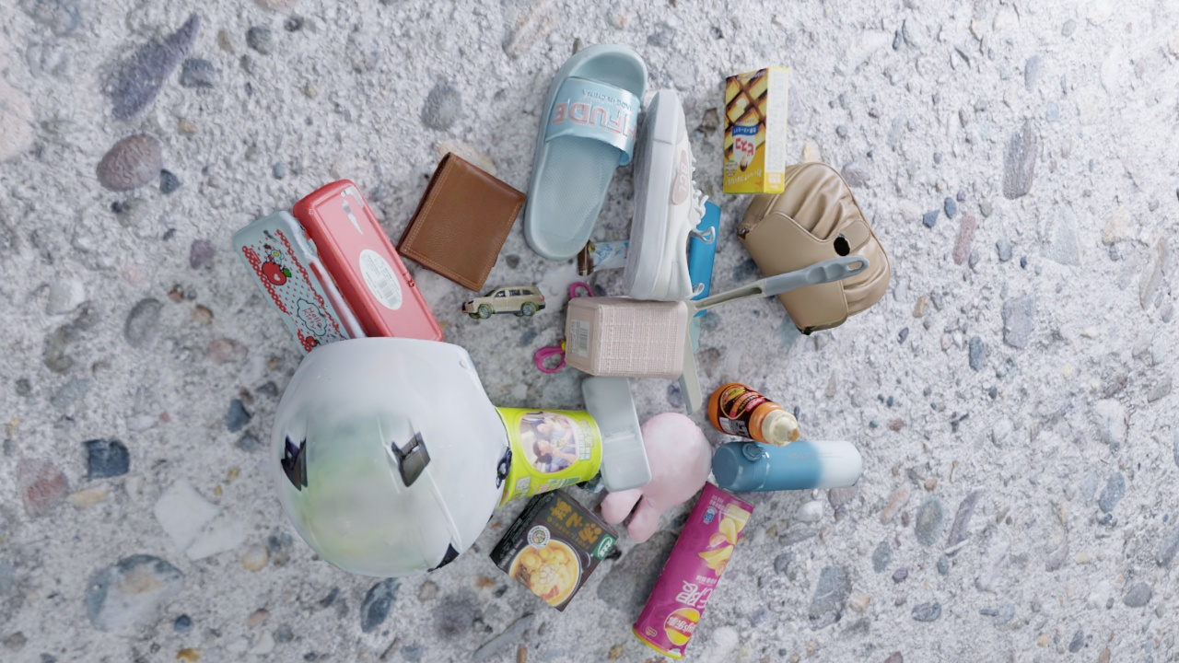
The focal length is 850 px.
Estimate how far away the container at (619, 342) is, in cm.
95.0
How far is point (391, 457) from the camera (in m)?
0.728
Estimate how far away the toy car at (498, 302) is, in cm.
92.4
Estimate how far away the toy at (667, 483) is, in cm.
102.3
